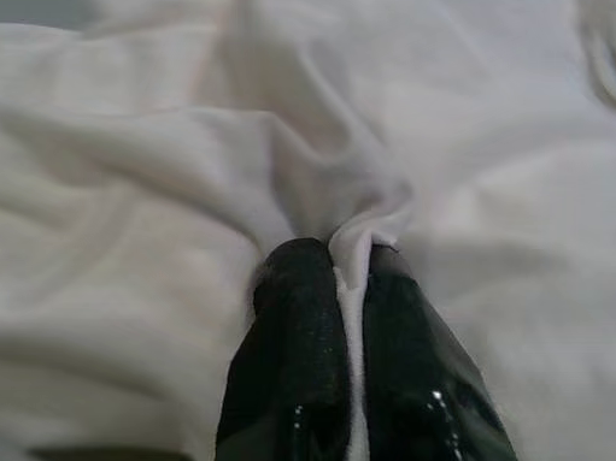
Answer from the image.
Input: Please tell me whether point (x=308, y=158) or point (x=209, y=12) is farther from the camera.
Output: point (x=209, y=12)
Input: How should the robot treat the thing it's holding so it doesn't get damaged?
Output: Grip it gently and lift slowly so the fabric doesn't snag or tear.
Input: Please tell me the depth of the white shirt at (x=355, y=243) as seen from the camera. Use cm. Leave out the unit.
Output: 8.2
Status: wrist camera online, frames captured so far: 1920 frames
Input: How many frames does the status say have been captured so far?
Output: 1920 frames
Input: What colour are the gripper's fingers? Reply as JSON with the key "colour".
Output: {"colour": "black"}
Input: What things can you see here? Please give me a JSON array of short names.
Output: ["white fabric", "black gripper fingers"]
